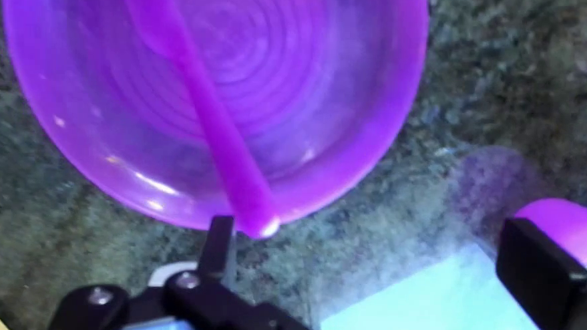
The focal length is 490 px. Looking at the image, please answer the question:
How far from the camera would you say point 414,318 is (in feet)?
1.131

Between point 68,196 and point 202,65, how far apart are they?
0.482ft

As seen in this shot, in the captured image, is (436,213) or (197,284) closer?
(197,284)

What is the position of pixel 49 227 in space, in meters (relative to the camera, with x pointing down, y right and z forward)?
(0.041, -0.161, 0.316)

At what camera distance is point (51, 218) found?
314mm

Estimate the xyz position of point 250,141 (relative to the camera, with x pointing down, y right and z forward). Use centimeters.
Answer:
(-1.2, -2.2, 25.2)

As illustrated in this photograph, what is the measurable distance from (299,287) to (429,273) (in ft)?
0.292

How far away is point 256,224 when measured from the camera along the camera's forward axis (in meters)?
0.236

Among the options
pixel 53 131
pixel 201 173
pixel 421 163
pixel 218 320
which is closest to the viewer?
pixel 218 320

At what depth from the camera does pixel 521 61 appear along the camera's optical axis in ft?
0.963

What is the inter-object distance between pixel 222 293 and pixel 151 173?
0.154 m

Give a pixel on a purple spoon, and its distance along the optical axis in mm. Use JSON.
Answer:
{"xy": [214, 115], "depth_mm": 229}

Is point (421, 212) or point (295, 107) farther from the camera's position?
point (421, 212)

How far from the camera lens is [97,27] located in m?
0.232

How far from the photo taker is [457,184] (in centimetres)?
31.5

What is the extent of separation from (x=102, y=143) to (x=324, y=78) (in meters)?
0.116

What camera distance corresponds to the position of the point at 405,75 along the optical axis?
0.751ft

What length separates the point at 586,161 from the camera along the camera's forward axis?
0.313 metres
